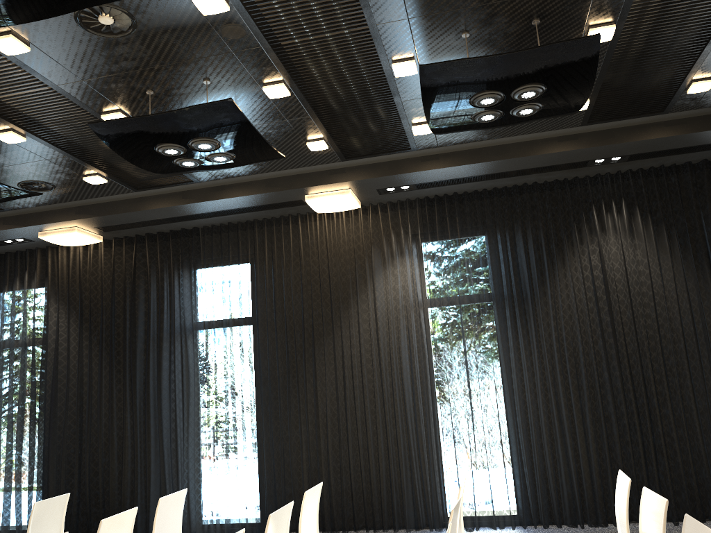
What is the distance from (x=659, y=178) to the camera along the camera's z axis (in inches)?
249

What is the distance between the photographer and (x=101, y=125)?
4.16 meters

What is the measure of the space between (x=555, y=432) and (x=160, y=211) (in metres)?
4.72

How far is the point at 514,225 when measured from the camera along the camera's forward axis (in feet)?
21.6

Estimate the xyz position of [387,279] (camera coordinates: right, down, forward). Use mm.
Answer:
(349, 139, 6665)

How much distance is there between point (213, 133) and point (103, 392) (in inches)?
165

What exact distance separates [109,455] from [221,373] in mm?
1565

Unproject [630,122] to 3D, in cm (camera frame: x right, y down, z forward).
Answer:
(251, -132, 562)

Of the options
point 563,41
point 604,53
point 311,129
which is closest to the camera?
point 563,41

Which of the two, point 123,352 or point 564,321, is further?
point 123,352

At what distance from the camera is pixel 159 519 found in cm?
402

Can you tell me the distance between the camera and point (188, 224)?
7.31m

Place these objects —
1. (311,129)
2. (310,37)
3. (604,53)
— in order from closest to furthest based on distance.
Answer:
(310,37) < (604,53) < (311,129)

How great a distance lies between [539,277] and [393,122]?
2324 mm

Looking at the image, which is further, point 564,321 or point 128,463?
point 128,463

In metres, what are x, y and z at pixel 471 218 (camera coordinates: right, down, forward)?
(1.26, -0.52, 6.67)

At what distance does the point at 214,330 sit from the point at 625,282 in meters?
4.43

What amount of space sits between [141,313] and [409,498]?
12.2 feet

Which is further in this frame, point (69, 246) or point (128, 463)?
point (69, 246)

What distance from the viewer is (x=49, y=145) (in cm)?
521

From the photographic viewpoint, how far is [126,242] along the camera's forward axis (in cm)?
746

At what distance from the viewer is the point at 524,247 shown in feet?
21.0

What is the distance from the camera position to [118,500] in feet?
22.7
